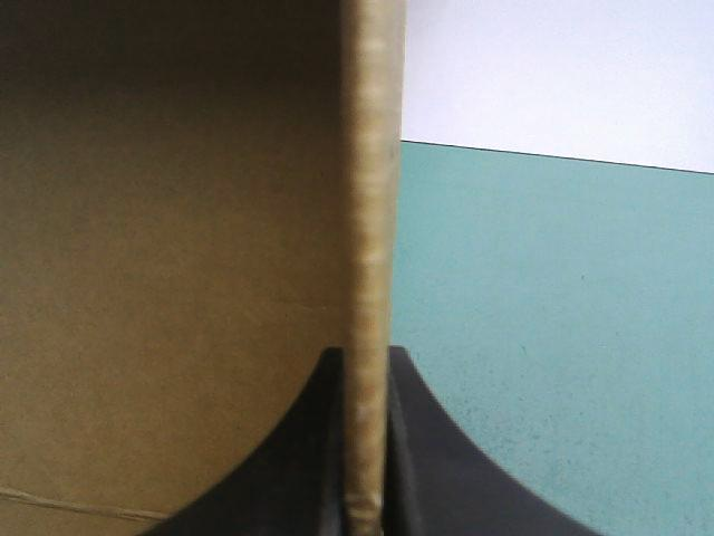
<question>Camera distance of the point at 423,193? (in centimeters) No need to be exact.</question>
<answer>55cm</answer>
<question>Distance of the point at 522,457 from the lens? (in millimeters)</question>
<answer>404mm</answer>
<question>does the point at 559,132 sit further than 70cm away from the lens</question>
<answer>no</answer>
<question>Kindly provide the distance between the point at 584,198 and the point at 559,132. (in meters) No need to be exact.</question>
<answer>0.08m</answer>
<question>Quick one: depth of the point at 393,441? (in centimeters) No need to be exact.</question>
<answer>8cm</answer>
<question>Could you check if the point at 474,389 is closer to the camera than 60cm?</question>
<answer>yes</answer>
